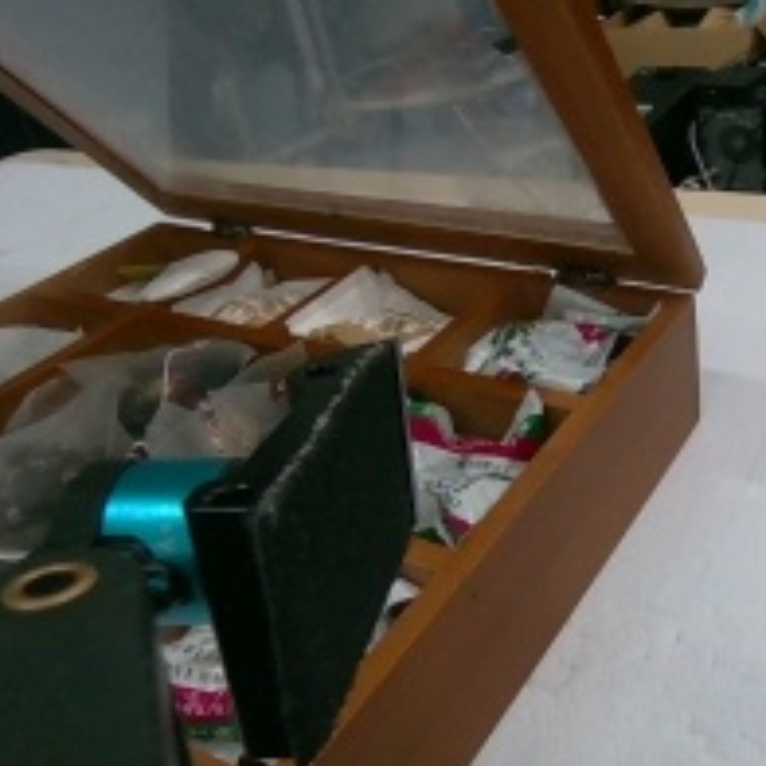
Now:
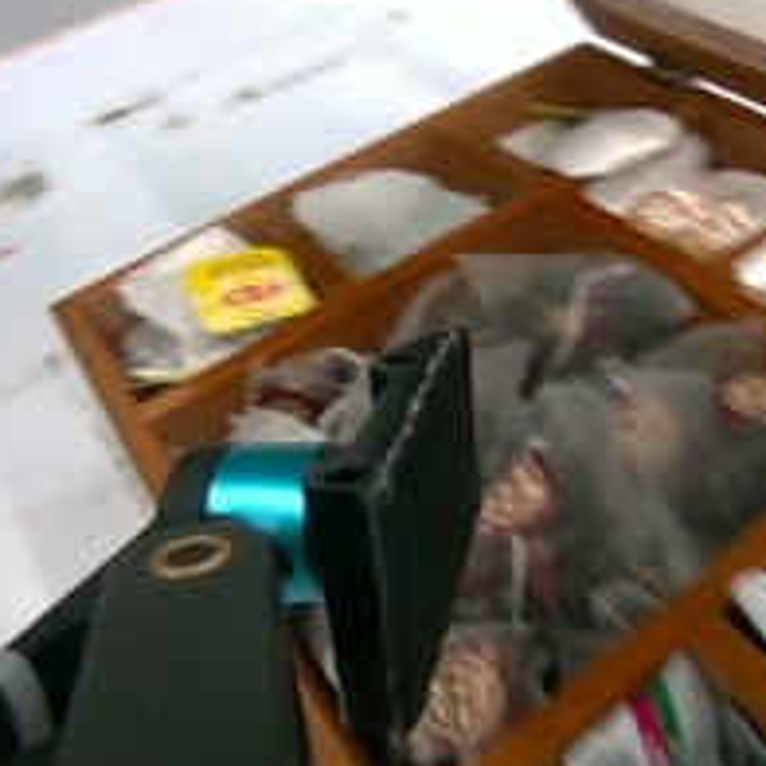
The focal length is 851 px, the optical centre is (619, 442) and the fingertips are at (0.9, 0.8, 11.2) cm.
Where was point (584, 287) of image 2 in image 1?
[171, 360]
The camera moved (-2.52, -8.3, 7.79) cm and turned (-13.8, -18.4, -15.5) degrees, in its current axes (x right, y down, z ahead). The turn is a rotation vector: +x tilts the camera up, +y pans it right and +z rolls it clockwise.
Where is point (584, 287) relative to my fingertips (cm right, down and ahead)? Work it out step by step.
Same point in image 1: (171, 360)
Lens distortion: small
Corrected for the turn = (171, 360) rotated by (13.8, 18.4, 15.5) degrees = (522, 85)
Disparity in y = 85 − 287 = -202 px
Pixels from centre = 85 − 442 = -357 px
Depth = (focal length × move down − pixels from centre × move ahead) ÷ disparity = (851 × (-8.3) − (-357) × 7.79) ÷ (-202) = (-7063.3 − (-2781.03)) ÷ (-202) = -4282.27 ÷ (-202) = 21.2 cm
Right of the camera = (x − centre x) × depth ÷ focal length = (584 − 619) × 21.2 ÷ 851 = -0.9 cm
Down from the camera = (y − centre y) × depth ÷ focal length = (287 − 442) × 21.2 ÷ 851 = -3.9 cm
Offset = (right, down, depth) − fingertips = (-0.9, -3.9, 21.2) − (0.9, 0.8, 11.2) = (-1.8, -4.7, 10.0) cm
Would closing now pinch that exact spot? no
